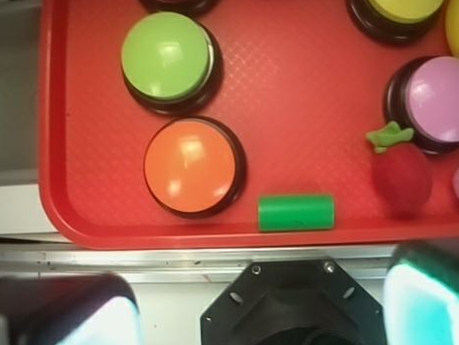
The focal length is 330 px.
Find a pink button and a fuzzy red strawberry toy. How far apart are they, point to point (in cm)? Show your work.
Pink button: at (447, 95), depth ≈ 26.2 cm
Fuzzy red strawberry toy: at (400, 168), depth ≈ 25.5 cm
Offset in the image plane ≈ 7.4 cm
Depth offset = 26.2 - 25.5 = 0.7 cm
Straight-line distance = sqrt(offset in the image plane^2 + depth offset^2) = sqrt(7.4^2 + 0.7^2) = 7.4 cm
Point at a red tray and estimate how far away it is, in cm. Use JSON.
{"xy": [299, 96], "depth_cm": 29.4}
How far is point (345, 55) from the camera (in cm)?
29.5
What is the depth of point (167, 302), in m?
0.29
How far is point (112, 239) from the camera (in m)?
0.28
